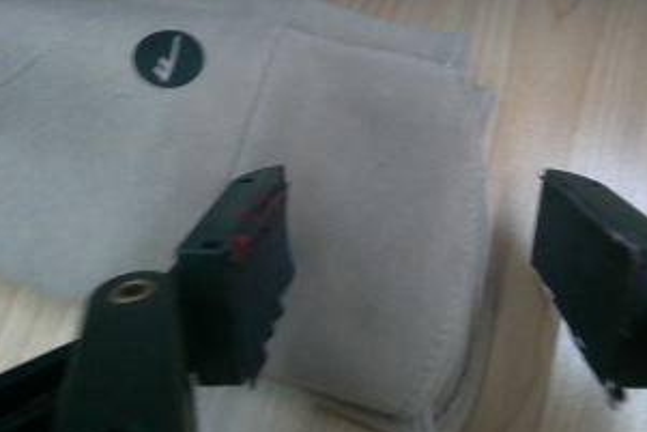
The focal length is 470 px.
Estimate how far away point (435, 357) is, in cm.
10.2
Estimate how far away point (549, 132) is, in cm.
12.3
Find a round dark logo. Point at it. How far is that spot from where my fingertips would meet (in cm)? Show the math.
Where the fingertips would meet: pixel (409, 218), depth ≈ 11.4 cm
Round dark logo: pixel (160, 67), depth ≈ 11.0 cm
Ahead = object depth - fingertip depth = 11.0 - 11.4 = -0.4 cm
Right of the fingertips ≈ -5.9 cm
Down from the fingertips ≈ -3.6 cm
Distance = √(ahead² + right² + down²) = √((-0.4)² + (-5.9)² + (-3.6)²) = 6.9 cm
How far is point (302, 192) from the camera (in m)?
0.100
